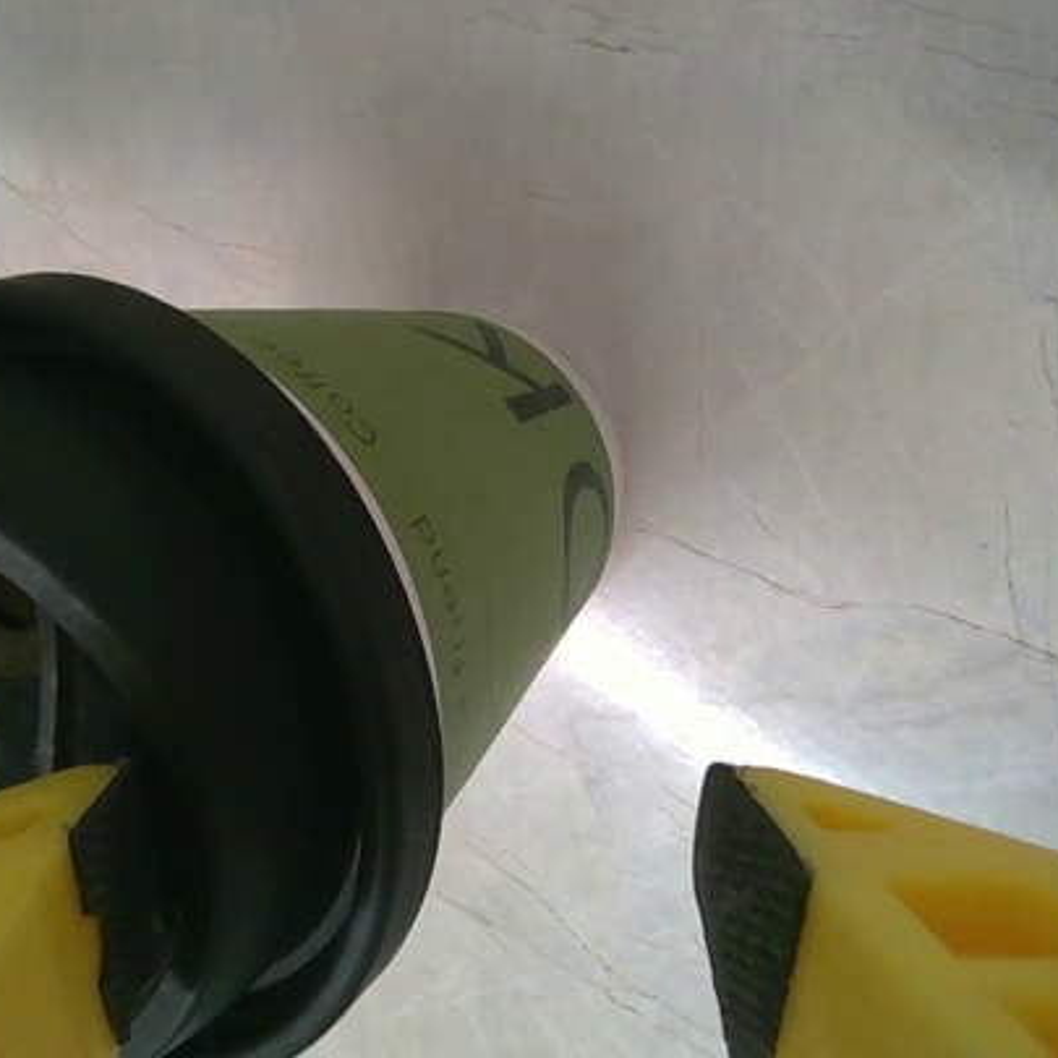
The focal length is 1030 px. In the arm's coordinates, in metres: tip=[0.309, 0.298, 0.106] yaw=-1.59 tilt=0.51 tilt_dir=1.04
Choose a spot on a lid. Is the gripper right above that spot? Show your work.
Lid: pixel (163, 589)
Where the gripper would land: (435, 811)
Offset right in the picture ≈ -0.018 m
Offset up in the picture ≈ 0.024 m
Picture right, in the arm's axes = (cos(yaw), sin(yaw)) = (cos(-1.59), sin(-1.59)) = (-0.019, -1.000)
Picture up, in the arm's axes = (-sin(yaw), cos(yaw)) = (1.000, -0.019)
Move = offset right · picture right + offset up · picture up = -0.018 · (-0.019, -1.000) + 0.024 · (1.000, -0.019) = (0.024, 0.018) m
New position = tip + move = (0.309, 0.298) + (0.024, 0.018) = (0.333, 0.316) m
Length of the move = √(0.024² + 0.018²) = 0.030 m
Lined up (within 0.02 m)? 0.030 ≥ 0.02, so no
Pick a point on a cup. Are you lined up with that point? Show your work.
Cup: pixel (450, 510)
Where the gripper would land: (435, 811)
Offset right in the picture ≈ -0.010 m
Offset up in the picture ≈ 0.021 m
Picture right, in the arm's axes = (cos(yaw), sin(yaw)) = (cos(-1.59), sin(-1.59)) = (-0.019, -1.000)
Picture up, in the arm's axes = (-sin(yaw), cos(yaw)) = (1.000, -0.019)
Move = offset right · picture right + offset up · picture up = -0.010 · (-0.019, -1.000) + 0.021 · (1.000, -0.019) = (0.021, 0.010) m
New position = tip + move = (0.309, 0.298) + (0.021, 0.010) = (0.330, 0.308) m
Length of the move = √(0.021² + 0.010²) = 0.023 m
Lined up (within 0.02 m)? 0.023 ≥ 0.02, so no
